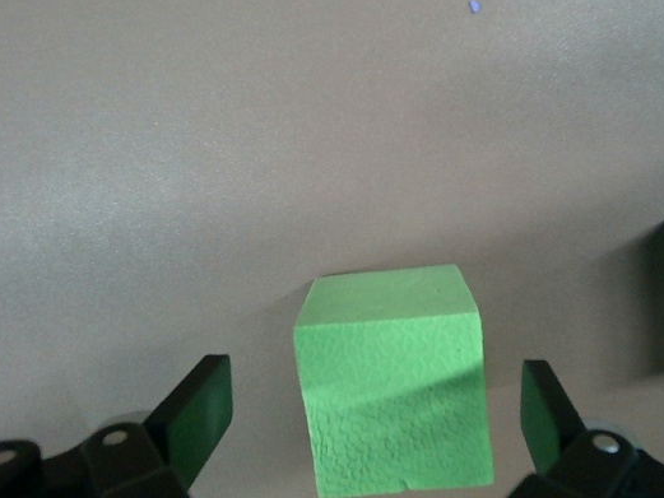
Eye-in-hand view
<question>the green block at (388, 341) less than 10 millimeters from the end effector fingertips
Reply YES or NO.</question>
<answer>NO</answer>
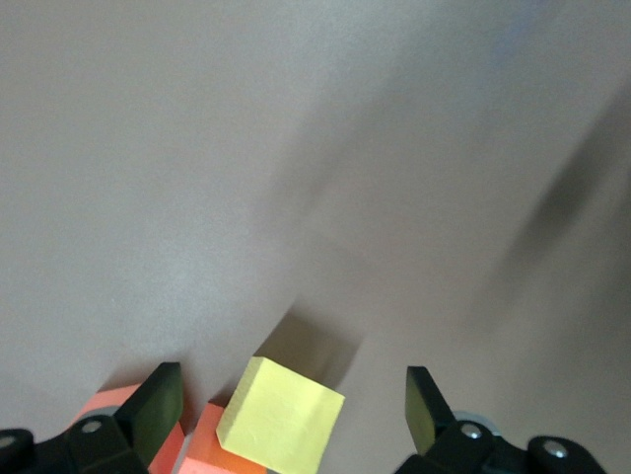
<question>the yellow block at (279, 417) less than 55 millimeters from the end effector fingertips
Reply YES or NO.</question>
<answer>NO</answer>
